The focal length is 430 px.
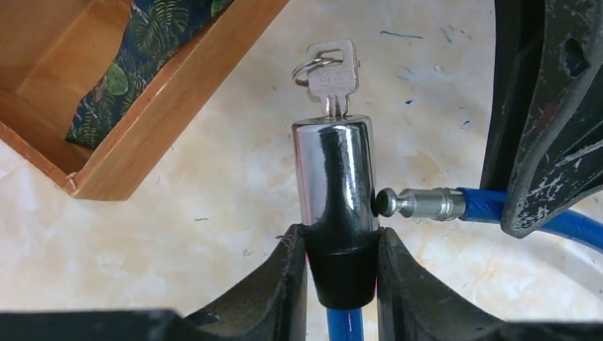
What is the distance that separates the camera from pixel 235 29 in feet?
0.717

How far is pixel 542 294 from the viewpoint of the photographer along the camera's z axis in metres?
0.222

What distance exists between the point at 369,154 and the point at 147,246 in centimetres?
16.3

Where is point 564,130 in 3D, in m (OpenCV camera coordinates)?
(0.076, -0.012, 0.116)

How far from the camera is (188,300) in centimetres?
24.0

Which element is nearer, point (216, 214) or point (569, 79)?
point (569, 79)

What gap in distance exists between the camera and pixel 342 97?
13.3cm

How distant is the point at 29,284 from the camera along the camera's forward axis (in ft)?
0.815

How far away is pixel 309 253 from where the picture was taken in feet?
0.437

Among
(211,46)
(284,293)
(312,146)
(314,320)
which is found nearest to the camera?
(284,293)

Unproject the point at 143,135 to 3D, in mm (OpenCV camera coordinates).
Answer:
(-75, -17, 214)

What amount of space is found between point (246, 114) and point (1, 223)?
149 millimetres

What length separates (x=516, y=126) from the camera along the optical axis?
13.2 cm

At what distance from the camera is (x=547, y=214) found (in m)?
0.141

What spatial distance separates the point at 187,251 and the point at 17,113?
11.0cm

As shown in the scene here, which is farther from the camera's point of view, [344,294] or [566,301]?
[566,301]

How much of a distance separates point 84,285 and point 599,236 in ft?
0.836

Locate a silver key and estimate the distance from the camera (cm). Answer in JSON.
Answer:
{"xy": [331, 72], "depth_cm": 13.2}
